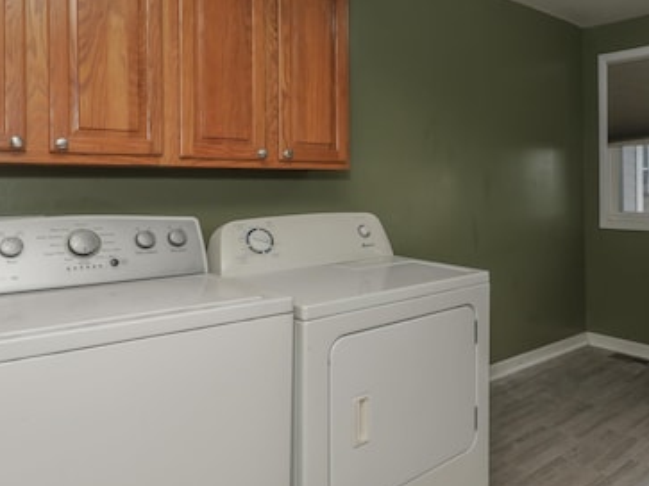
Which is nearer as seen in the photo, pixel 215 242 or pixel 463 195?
pixel 215 242

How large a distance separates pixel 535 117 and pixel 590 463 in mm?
2225

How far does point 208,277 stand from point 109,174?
602 millimetres

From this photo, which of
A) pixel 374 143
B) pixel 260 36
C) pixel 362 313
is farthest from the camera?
pixel 374 143

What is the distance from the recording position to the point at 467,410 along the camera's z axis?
6.55ft

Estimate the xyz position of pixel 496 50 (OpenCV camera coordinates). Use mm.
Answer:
(1094, -1226, 3380)

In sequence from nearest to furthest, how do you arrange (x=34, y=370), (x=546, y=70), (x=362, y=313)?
1. (x=34, y=370)
2. (x=362, y=313)
3. (x=546, y=70)

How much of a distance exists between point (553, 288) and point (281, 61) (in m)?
2.63

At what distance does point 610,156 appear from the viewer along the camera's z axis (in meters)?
3.83

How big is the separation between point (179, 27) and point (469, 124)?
187cm

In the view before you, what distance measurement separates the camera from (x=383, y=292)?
176 centimetres

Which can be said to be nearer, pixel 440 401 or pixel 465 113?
pixel 440 401

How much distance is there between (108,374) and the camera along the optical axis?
1.40 meters

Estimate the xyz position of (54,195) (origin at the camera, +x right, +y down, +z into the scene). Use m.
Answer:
(-0.93, -0.18, 2.18)

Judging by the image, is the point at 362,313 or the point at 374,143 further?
the point at 374,143

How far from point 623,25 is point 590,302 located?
6.79ft

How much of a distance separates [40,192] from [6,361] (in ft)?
3.31

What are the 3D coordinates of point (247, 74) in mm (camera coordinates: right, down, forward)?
(-275, -637, 2149)

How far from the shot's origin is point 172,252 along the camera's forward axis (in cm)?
207

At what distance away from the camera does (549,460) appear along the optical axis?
2.54 meters

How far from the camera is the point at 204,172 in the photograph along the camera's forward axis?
2437mm

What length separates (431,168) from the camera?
3.13 metres

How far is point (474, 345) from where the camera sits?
1996mm
